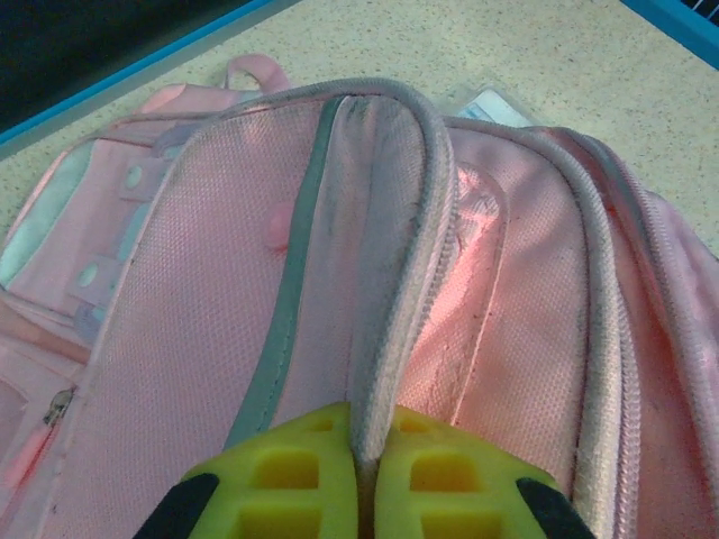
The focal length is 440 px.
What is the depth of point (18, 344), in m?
0.26
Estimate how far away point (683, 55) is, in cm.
44.6
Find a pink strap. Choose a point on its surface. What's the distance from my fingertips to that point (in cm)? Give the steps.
Where the fingertips would meet: pixel (365, 429), depth: about 9.3 cm
Pink strap: pixel (258, 66), depth: about 40.7 cm
Ahead = object depth - fingertip depth = 40.7 - 9.3 = 31.4 cm
Right of the fingertips: about -9.5 cm
Down from the fingertips: about -22.3 cm
Straight-line distance = sqrt(ahead^2 + right^2 + down^2) = sqrt(31.4^2 + (-9.5)^2 + (-22.3)^2) = 39.7 cm
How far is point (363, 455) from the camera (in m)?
0.07
